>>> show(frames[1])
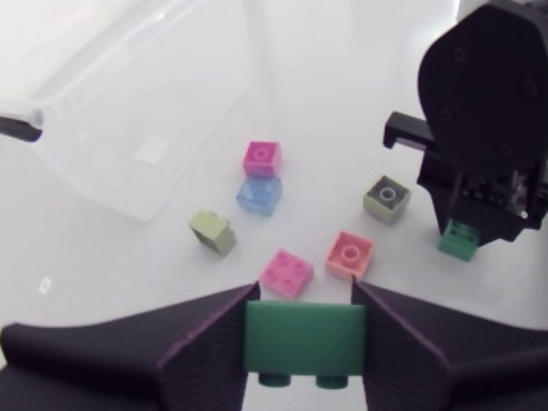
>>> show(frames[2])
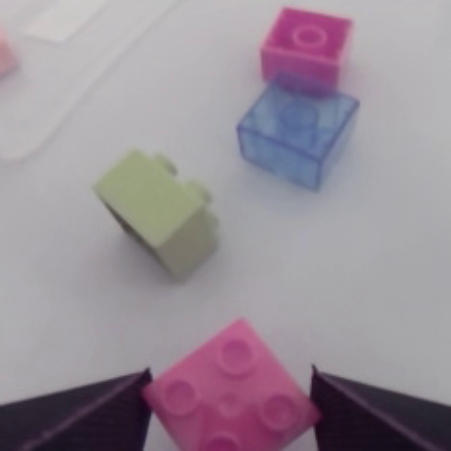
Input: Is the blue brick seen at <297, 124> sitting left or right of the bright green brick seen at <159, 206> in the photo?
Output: right
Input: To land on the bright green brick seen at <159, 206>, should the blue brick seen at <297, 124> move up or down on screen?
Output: down
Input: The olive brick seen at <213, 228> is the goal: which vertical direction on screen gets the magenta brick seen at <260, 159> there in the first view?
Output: down
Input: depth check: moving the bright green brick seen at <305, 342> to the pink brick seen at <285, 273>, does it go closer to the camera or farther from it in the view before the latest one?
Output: farther
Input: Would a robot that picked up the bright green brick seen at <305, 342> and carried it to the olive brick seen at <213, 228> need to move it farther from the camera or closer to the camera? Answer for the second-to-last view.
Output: farther
